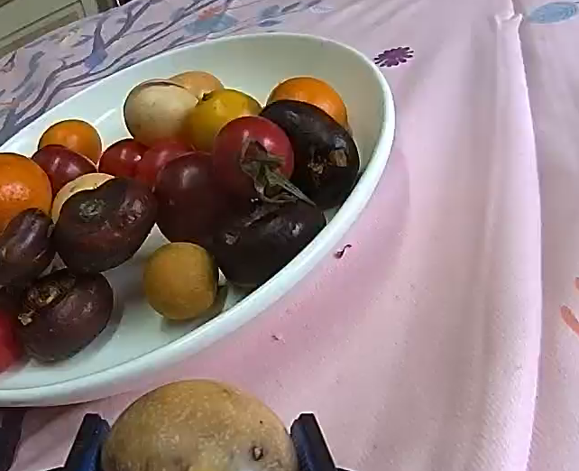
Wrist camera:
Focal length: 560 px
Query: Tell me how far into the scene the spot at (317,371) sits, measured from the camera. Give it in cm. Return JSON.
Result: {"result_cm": 17.3}
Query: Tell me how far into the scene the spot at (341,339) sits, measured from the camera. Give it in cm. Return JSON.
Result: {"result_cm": 18.0}
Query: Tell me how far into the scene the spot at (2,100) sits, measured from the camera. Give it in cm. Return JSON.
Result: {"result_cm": 55.0}
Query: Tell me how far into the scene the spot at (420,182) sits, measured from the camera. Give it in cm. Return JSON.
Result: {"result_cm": 22.9}
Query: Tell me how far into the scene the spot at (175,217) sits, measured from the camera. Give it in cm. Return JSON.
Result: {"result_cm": 20.6}
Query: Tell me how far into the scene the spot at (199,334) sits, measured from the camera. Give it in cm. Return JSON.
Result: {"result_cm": 15.0}
